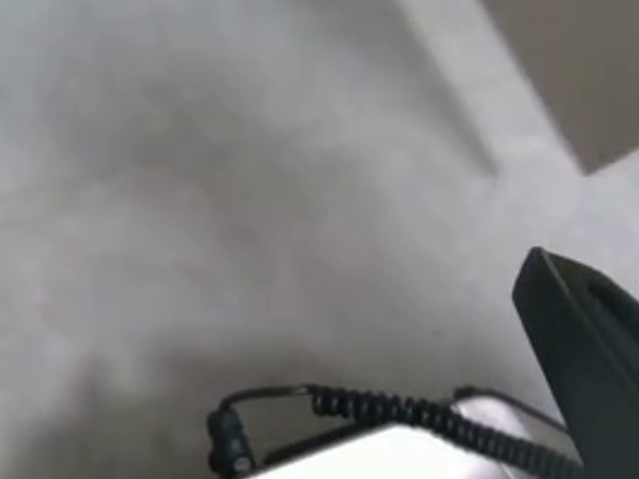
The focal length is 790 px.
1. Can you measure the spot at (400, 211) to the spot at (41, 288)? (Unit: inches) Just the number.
14.9
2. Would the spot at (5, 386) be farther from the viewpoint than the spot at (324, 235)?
no
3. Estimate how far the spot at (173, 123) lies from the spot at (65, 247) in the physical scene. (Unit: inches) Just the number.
6.4
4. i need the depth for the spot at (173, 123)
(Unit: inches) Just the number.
30.7
